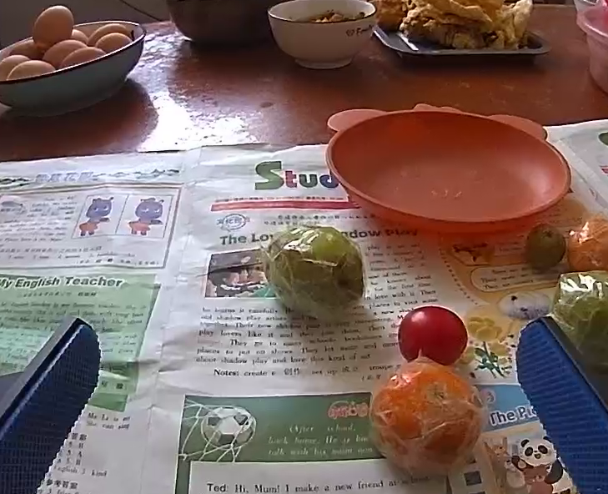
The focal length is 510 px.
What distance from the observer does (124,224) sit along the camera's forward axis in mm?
308

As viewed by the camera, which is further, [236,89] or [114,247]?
[236,89]

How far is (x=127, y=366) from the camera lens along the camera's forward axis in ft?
0.73

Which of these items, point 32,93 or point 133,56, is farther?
point 133,56

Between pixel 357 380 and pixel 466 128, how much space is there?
0.22m

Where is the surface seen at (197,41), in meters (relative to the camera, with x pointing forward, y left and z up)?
(0.579, 0.131, 0.247)

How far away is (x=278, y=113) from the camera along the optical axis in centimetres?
43.3

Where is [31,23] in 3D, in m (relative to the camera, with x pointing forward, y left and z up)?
(1.122, 0.724, 0.566)

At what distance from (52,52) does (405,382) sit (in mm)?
465

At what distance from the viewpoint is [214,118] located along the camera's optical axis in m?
0.43

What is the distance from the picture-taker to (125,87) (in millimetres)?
501

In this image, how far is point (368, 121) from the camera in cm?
35.2

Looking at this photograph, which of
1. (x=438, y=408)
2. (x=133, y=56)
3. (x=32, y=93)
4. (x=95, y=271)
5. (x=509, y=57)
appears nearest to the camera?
(x=438, y=408)

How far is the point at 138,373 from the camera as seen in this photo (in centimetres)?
22.1

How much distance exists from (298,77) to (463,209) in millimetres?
260

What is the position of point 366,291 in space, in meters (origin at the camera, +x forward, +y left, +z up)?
(0.263, -0.032, -0.023)

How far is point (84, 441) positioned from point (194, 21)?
49.9 centimetres

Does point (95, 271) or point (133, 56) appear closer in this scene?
point (95, 271)

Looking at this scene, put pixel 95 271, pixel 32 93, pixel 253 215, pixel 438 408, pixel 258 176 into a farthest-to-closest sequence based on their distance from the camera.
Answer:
pixel 32 93, pixel 258 176, pixel 253 215, pixel 95 271, pixel 438 408

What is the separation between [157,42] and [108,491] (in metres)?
0.59

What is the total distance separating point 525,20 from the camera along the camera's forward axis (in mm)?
523

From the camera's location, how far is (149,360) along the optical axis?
0.23 m

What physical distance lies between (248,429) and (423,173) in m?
0.21
